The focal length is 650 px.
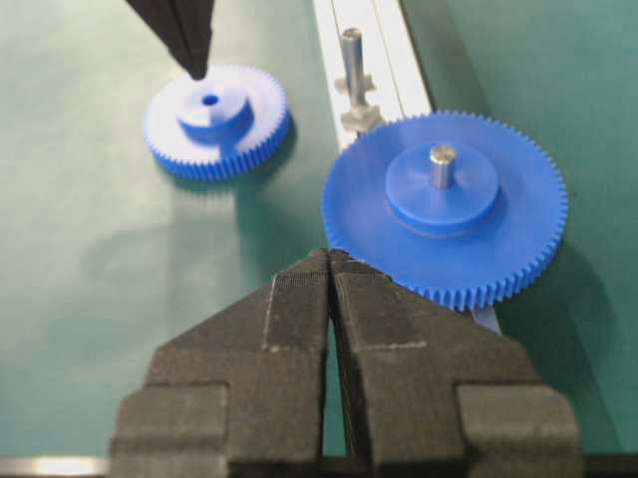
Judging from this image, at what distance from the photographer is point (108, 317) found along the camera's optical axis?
0.36m

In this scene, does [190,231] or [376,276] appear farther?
[190,231]

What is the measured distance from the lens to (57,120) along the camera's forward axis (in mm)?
477

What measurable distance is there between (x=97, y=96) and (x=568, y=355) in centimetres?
37.7

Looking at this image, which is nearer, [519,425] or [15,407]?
[519,425]

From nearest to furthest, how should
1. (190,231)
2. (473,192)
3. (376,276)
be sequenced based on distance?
(376,276)
(473,192)
(190,231)

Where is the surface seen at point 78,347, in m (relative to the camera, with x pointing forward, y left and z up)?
(0.359, 0.131, -0.055)

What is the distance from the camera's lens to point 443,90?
448 millimetres

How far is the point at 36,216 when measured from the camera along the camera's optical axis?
1.362 feet

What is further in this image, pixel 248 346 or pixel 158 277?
pixel 158 277

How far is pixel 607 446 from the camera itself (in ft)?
0.95

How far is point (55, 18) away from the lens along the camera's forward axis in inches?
22.83

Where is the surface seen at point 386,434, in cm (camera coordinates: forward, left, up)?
(8.0, -0.9, -2.3)

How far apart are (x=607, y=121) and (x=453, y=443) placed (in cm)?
39.3

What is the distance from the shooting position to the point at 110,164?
0.44 m

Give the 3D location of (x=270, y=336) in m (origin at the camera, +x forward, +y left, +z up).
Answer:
(0.098, 0.007, -0.013)

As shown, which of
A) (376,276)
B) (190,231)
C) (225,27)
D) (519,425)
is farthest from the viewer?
(225,27)

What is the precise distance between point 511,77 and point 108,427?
1.125 feet

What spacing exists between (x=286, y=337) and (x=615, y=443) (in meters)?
0.25

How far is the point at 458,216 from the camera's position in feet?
0.94

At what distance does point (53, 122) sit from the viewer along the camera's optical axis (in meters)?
0.48

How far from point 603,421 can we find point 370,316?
24.1 cm

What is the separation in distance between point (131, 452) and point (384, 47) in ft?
1.37
